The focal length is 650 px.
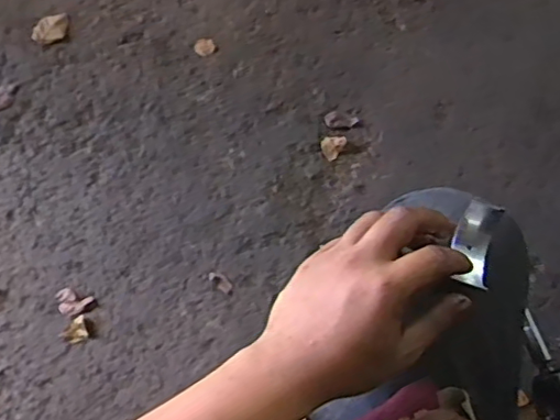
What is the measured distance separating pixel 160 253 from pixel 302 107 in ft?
1.14

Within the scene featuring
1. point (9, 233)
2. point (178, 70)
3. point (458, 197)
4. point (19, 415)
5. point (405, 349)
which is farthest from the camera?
point (178, 70)

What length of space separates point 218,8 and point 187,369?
66.4cm

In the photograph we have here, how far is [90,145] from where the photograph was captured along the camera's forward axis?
44.15 inches

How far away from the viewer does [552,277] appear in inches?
39.19

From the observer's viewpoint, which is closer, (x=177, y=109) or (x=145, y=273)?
(x=145, y=273)

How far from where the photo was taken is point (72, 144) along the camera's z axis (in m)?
1.12

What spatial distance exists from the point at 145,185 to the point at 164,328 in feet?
0.81

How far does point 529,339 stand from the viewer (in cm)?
70.1

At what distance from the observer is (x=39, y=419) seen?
3.089ft

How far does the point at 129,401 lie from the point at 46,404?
0.11m

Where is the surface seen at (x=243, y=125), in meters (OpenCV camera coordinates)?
(-0.061, -0.146, 1.116)

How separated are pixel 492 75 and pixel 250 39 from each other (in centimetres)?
44.5

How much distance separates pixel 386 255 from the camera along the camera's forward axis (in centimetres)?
40.4

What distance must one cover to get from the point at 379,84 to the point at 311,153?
0.647 feet

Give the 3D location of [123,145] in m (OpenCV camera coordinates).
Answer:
(-0.262, -0.110, 1.116)

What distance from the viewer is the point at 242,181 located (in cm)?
107.5

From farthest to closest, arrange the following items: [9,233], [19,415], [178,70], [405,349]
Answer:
1. [178,70]
2. [9,233]
3. [19,415]
4. [405,349]

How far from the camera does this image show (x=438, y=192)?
0.52 meters

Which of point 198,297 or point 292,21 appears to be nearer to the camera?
point 198,297

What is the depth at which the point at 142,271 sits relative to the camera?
1.02 meters

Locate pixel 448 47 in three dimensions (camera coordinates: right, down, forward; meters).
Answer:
(0.311, -0.300, 1.152)

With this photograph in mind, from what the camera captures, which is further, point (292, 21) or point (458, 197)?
point (292, 21)
